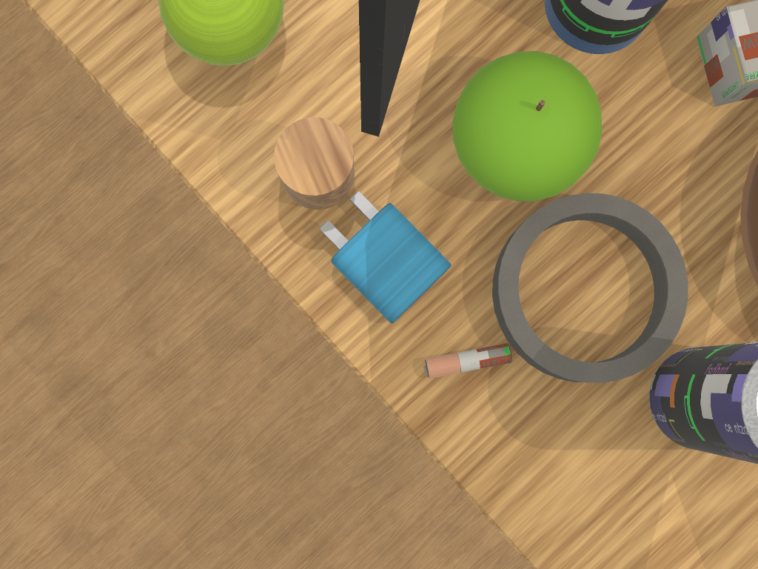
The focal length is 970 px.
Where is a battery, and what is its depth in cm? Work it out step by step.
Location: (468, 361)
Opposite edges: (424, 369), (510, 352)
Apparent size = sqrt((510 - 424)^2 + (369 - 352)^2) = 88 px
True size: about 4.5 cm
Distance = focal length * true size / apparent size = 970 * 4.5 / 88 = 49.6 cm
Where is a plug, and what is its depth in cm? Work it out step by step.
Location: (386, 258)
Opposite edges: (350, 281), (410, 222)
Apparent size = sqrt((410 - 350)^2 + (281 - 222)^2) = 84 px
True size: about 4.3 cm
Distance = focal length * true size / apparent size = 970 * 4.3 / 84 = 49.7 cm
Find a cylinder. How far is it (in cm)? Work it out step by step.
Location: (315, 162)
Opposite edges: (301, 119), (330, 207)
Apparent size = sqrt((330 - 301)^2 + (207 - 119)^2) = 93 px
True size: about 4.9 cm
Distance = focal length * true size / apparent size = 970 * 4.9 / 93 = 51.1 cm
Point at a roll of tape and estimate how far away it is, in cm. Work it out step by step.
Location: (656, 258)
Opposite edges: (492, 288), (688, 288)
Apparent size = 688 - 492 = 196 px
True size: about 9.8 cm
Distance = focal length * true size / apparent size = 970 * 9.8 / 196 = 48.5 cm
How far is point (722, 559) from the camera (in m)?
0.504
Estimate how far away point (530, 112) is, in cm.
45.4
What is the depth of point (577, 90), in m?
0.461
